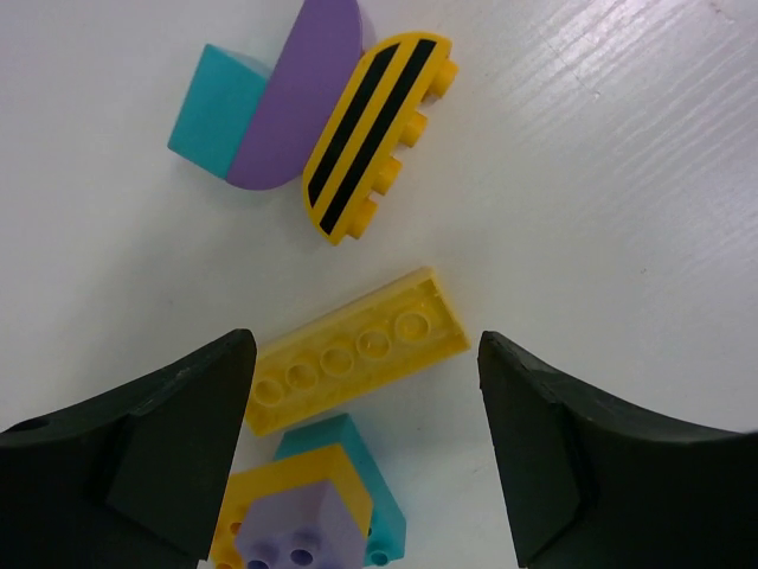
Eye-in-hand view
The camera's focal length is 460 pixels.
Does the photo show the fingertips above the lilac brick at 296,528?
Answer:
Yes.
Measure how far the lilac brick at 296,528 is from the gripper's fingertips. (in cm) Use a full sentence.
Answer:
From the end effector fingertips to the lilac brick at 296,528 it is 6.2 centimetres.
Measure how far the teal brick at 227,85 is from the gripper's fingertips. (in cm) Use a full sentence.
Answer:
From the end effector fingertips to the teal brick at 227,85 it is 8.4 centimetres.
